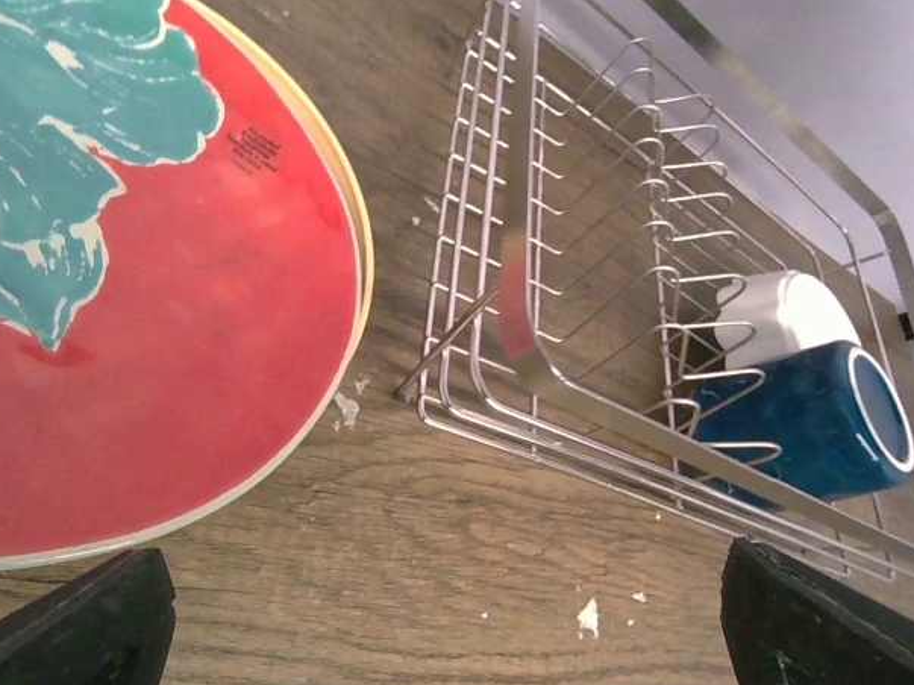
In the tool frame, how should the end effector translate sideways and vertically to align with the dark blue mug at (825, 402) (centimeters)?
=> 19.6 cm right; 7.3 cm down.
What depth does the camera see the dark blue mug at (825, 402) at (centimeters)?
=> Approx. 30.3 cm.
